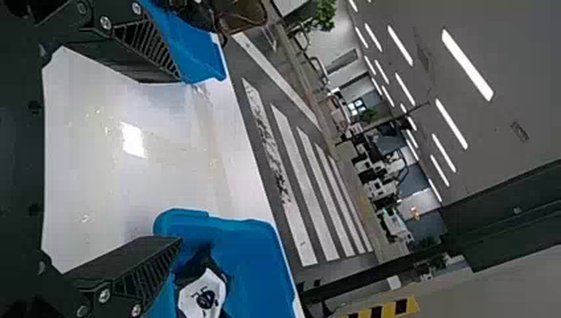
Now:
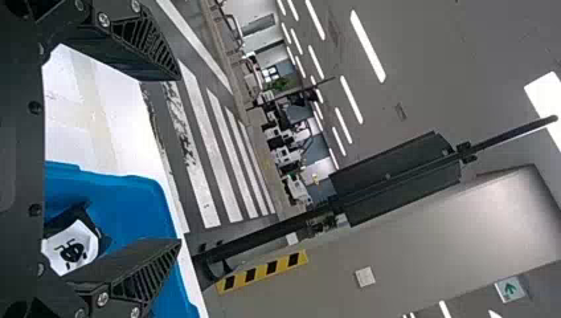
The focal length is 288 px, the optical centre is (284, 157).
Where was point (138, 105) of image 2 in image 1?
[246, 150]
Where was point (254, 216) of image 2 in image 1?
[351, 254]
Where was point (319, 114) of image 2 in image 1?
[413, 143]
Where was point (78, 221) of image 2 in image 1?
[208, 270]
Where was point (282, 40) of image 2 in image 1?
[366, 72]
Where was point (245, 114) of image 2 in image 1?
[334, 149]
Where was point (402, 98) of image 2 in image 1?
[520, 116]
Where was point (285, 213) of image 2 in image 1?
[383, 252]
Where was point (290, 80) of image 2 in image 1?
[378, 110]
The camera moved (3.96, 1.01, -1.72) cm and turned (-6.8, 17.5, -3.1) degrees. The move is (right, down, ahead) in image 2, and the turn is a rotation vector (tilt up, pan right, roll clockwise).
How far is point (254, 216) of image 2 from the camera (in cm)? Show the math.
Match in image 1: (351, 254)
Lens distortion: small
With the camera's turn undone = (351, 254) rotated by (6.8, -17.5, 3.1) degrees = (257, 216)
Parallax in x = 257 - 254 = 3 px, too small to triangulate
Estimated depth ≈ 460.1 cm
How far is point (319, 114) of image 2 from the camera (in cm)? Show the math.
Match in image 1: (413, 143)
Lens distortion: small
With the camera's turn undone = (413, 143) rotated by (6.8, -17.5, 3.1) degrees = (320, 115)
Parallax in x = 320 - 319 = 1 px, too small to triangulate
Estimated depth ≈ 781.0 cm
